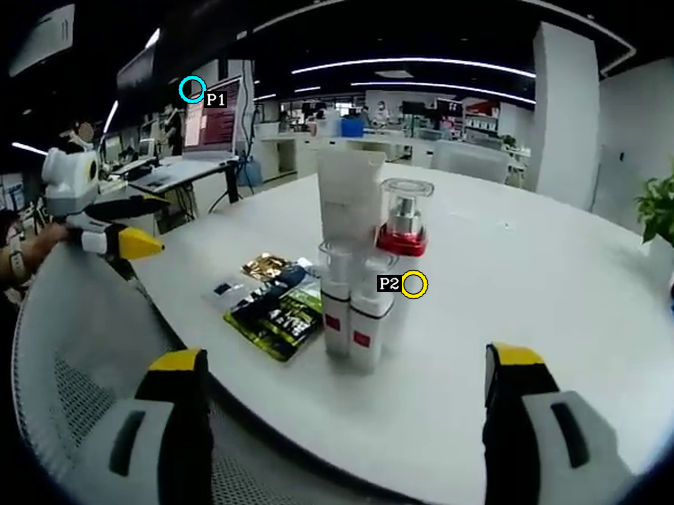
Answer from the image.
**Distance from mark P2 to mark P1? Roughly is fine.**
520 cm

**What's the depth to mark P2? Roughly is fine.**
18 cm

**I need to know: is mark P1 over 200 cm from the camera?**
yep

